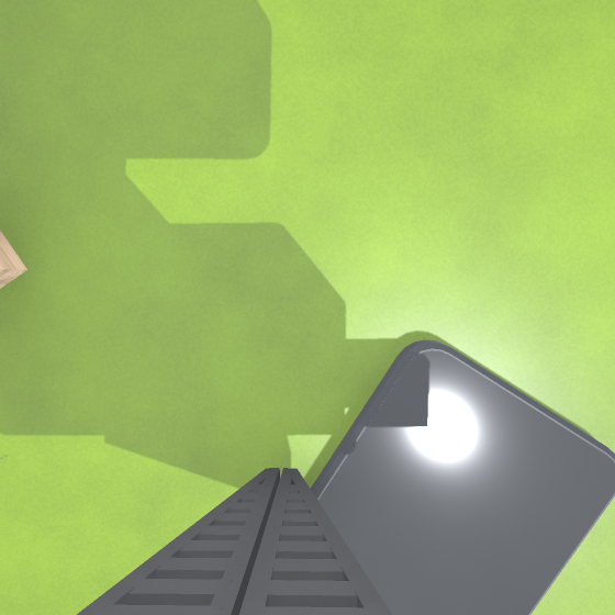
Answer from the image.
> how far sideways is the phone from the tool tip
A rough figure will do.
It's 5 cm to the right.
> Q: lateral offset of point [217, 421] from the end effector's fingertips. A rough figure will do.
From here, 2 cm to the left.
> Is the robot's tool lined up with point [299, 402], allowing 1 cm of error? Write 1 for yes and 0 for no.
0
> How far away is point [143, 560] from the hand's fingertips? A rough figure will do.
roughly 5 cm
